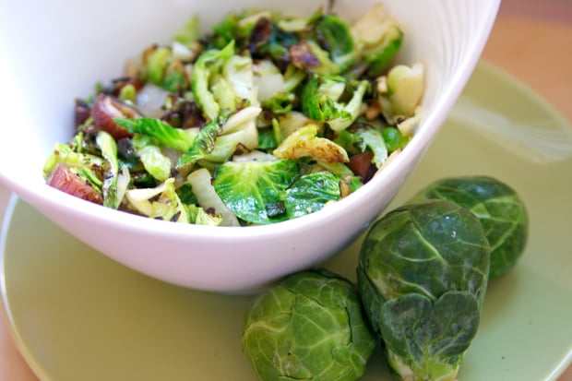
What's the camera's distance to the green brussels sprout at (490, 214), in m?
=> around 0.293 m
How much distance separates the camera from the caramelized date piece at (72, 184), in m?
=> around 0.281 m
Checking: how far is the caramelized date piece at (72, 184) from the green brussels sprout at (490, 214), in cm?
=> around 12.7 cm
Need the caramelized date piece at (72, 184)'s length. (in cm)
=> around 1.8 cm
